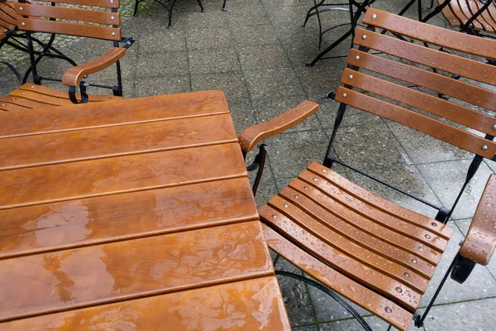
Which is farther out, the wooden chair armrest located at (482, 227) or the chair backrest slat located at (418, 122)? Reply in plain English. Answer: As for the wooden chair armrest located at (482, 227) and the chair backrest slat located at (418, 122), the farther away is the chair backrest slat.
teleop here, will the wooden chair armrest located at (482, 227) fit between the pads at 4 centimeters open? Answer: No
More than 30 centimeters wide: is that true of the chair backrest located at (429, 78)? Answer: Yes
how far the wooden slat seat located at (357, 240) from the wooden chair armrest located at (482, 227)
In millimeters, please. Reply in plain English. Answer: distance from the wooden slat seat located at (357, 240) to the wooden chair armrest located at (482, 227) is roughly 291 millimeters
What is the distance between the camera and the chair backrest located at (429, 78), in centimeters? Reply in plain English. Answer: The range from the camera to the chair backrest located at (429, 78) is 139.0 centimeters.
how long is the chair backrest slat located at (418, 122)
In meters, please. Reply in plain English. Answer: Along its longest axis, the chair backrest slat located at (418, 122) measures 0.441 meters.
